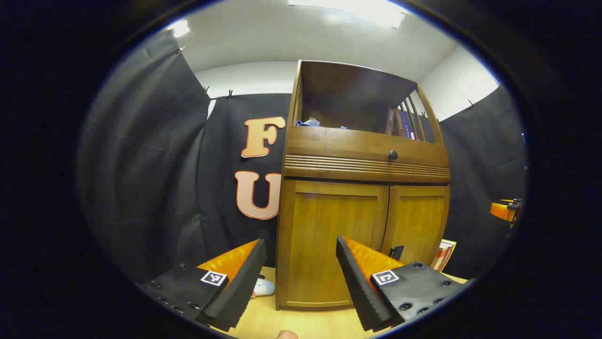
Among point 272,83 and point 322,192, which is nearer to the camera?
point 322,192

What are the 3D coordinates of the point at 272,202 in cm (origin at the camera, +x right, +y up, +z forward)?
(-15.6, -18.7, 78.4)

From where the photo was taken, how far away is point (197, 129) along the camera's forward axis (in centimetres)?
81.5

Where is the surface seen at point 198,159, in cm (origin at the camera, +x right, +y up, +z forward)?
(-66.8, 9.0, 81.5)

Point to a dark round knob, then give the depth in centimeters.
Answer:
(392, 155), 33.1 centimeters

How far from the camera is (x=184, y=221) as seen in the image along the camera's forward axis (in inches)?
25.29

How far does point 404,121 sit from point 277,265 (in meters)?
0.846

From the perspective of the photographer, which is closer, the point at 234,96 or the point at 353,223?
the point at 353,223

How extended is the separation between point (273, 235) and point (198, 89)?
1250mm

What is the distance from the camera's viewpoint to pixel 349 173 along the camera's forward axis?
1.107 feet

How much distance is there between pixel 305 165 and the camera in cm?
34.6

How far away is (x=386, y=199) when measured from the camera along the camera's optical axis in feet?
1.112

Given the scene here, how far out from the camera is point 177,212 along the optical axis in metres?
0.610

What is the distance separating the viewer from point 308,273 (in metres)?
0.310

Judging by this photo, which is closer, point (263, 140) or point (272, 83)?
point (263, 140)

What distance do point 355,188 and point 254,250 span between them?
0.942ft

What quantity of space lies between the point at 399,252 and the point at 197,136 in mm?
1217

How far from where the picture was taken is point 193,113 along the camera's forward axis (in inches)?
29.75
